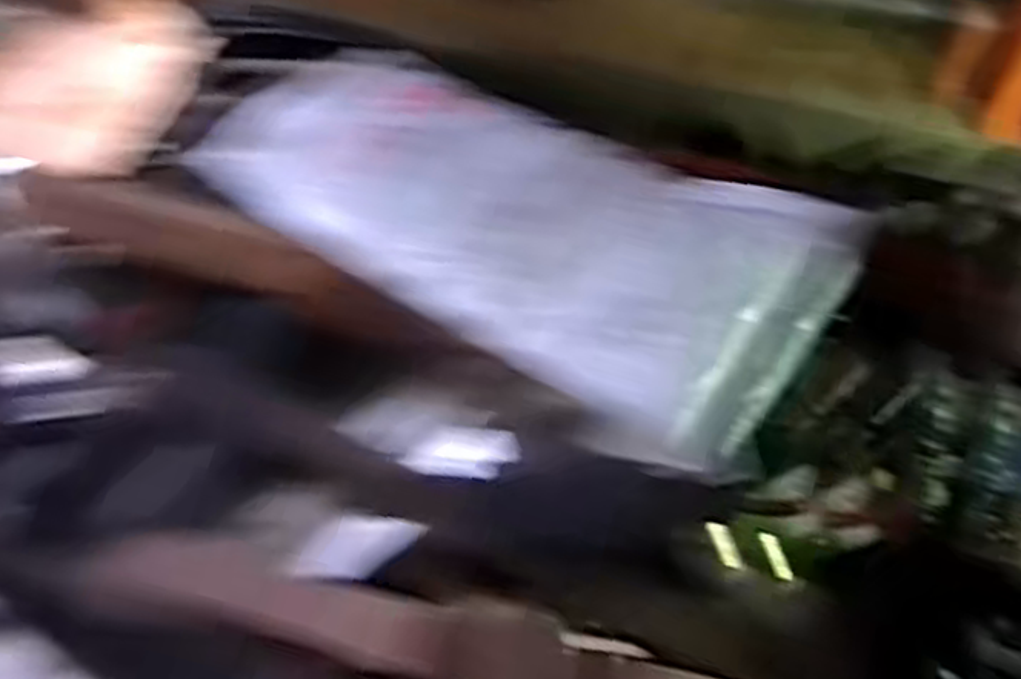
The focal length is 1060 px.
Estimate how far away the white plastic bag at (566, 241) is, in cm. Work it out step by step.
Edges: (191, 149), (807, 359)
Physical span ≈ 20.8 cm
Span in the image = √((807 − 191)² + (359 − 149)²) = 651 px
Distance from the camera = focal length × physical span / span in the image = 1060 × 20.8 / 651 = 33.9 cm
